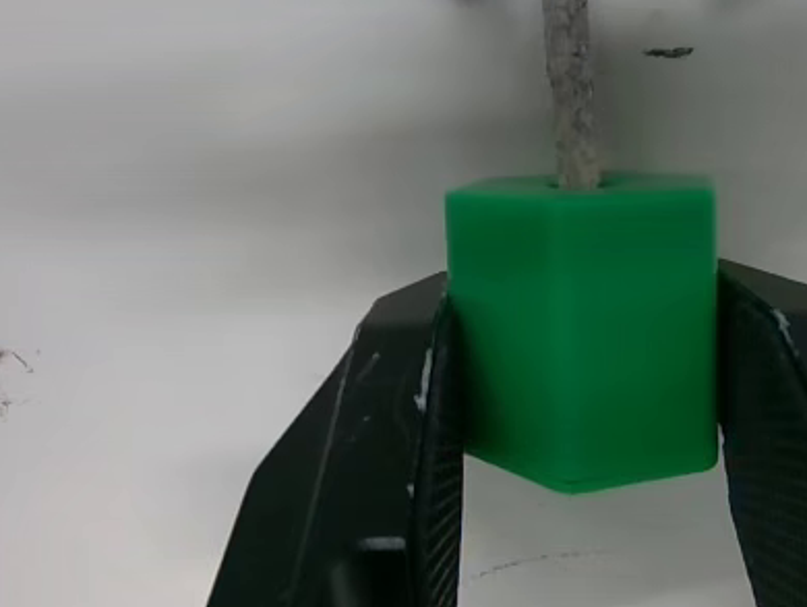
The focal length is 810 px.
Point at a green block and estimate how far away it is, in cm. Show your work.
Pixel: (580, 291)
Edge pixels: (580, 192), (590, 490)
Size in the image = √((590 - 580)² + (490 - 192)²) = 298 px
True size ≈ 2.9 cm
Distance from the camera = focal length × true size / size in the image = 810 × 2.9 / 298 = 7.9 cm
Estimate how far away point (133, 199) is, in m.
0.109
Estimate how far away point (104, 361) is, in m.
0.112
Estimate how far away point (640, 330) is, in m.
0.080
